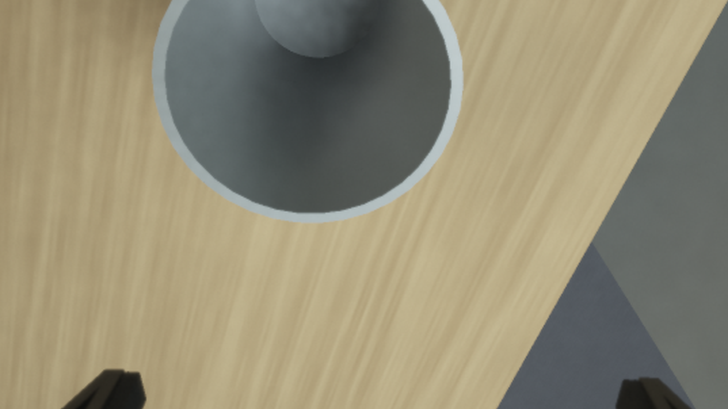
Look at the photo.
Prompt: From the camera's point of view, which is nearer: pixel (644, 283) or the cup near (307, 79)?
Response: The cup near (307, 79)

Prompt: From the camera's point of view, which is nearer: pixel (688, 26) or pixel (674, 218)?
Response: Pixel (688, 26)

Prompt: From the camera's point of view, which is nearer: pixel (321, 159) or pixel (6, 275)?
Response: Pixel (321, 159)

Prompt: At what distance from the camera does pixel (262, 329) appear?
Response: 0.338 m

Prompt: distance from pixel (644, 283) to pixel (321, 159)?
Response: 0.740 m

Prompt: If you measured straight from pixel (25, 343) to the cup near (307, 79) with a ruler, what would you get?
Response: 0.212 m

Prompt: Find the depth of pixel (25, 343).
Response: 0.335 m

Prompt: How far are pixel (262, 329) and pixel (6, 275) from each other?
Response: 0.125 m

